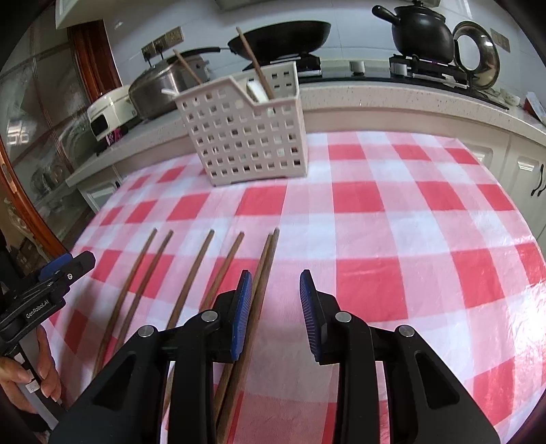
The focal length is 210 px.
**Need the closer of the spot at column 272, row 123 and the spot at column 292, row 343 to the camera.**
spot at column 292, row 343

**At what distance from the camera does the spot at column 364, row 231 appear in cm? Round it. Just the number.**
19

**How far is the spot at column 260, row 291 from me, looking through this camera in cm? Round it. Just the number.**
17

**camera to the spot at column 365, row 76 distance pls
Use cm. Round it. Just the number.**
33

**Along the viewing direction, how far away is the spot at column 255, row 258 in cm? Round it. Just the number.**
19

